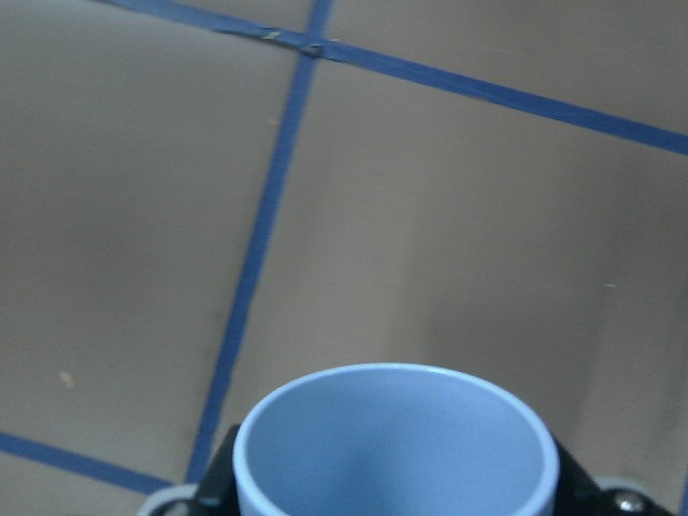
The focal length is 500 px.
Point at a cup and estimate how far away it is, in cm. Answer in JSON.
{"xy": [367, 440], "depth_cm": 15.2}
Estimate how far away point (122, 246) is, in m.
0.255
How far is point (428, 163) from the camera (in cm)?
25.6
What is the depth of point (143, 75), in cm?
25.7
